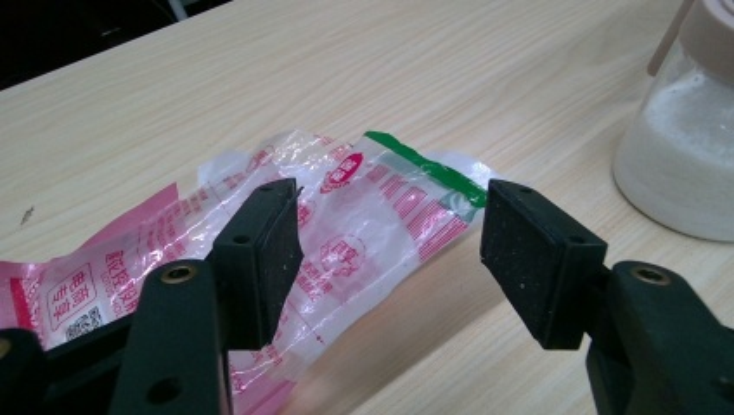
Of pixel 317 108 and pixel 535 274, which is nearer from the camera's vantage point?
pixel 535 274

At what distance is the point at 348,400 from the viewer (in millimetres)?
157

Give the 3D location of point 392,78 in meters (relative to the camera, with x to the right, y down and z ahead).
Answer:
(0.020, -0.102, 0.296)

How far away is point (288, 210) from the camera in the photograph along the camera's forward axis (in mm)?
95

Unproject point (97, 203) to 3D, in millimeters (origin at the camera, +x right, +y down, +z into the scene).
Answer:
(-182, -3, 251)

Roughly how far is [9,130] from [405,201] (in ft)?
1.21

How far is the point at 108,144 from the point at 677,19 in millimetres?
375

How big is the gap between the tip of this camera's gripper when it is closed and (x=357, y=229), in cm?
5.6

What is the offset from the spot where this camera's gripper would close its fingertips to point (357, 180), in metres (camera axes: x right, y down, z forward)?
(-0.014, -0.021, 0.069)

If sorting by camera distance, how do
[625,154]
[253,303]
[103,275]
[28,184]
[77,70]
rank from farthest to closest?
1. [77,70]
2. [28,184]
3. [625,154]
4. [103,275]
5. [253,303]

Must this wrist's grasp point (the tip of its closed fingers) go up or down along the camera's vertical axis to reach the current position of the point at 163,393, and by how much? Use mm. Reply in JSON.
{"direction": "down", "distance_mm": 18}

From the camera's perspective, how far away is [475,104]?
0.26 metres

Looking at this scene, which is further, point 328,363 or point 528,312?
point 328,363

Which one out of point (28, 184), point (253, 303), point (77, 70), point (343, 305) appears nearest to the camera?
point (253, 303)

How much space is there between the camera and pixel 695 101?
0.15 meters

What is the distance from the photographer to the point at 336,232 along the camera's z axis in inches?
6.68

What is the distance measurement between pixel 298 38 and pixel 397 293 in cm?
27.8

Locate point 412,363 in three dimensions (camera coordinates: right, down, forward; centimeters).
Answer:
(2.0, 6.8, 16.3)

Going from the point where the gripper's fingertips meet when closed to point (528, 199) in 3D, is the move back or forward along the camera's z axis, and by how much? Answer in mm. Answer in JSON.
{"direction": "back", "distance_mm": 22}

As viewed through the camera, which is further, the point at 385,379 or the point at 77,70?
the point at 77,70

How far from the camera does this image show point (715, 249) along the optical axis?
0.17 metres

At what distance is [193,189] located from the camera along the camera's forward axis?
0.25 m

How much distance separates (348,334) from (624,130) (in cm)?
20.6

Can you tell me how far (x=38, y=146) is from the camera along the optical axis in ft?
0.99

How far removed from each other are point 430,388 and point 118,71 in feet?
1.32

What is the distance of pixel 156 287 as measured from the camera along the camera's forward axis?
6.8cm

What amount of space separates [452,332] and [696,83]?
14.0 cm
